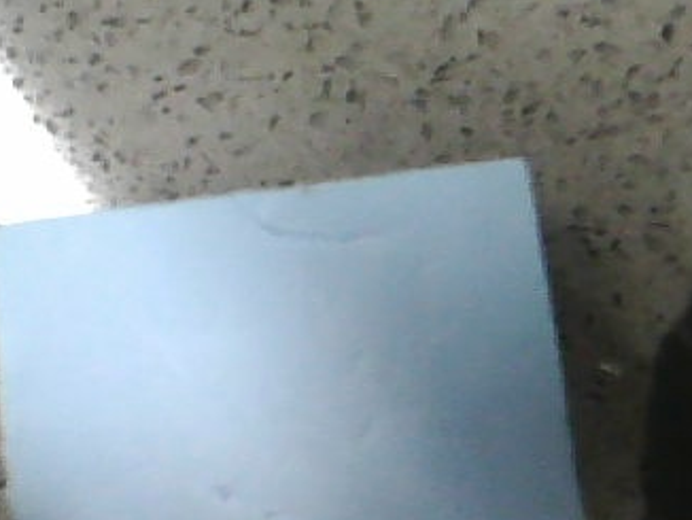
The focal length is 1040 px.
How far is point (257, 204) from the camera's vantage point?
0.11 meters

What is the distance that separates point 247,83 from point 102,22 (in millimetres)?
26

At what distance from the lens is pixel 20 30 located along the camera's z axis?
0.547ft

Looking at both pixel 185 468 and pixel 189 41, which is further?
pixel 189 41

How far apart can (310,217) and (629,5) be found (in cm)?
8.7

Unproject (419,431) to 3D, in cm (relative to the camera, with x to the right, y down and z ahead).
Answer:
(0.7, 1.8, 11.2)

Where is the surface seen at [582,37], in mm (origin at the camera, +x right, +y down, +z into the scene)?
(39, -37, 172)

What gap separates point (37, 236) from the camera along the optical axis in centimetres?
11.0

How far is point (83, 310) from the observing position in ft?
0.36

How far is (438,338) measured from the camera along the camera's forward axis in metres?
0.11

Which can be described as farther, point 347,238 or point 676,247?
point 676,247

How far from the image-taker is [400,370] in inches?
4.41

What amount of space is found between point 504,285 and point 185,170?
72mm

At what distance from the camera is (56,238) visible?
110mm

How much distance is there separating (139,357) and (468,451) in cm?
3.5

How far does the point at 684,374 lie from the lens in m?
0.11

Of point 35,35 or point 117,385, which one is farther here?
point 35,35

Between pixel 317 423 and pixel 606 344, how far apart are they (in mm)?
77

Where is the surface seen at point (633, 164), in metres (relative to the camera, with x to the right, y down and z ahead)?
(0.047, -0.016, 0.173)

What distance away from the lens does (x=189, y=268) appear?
11.1 cm
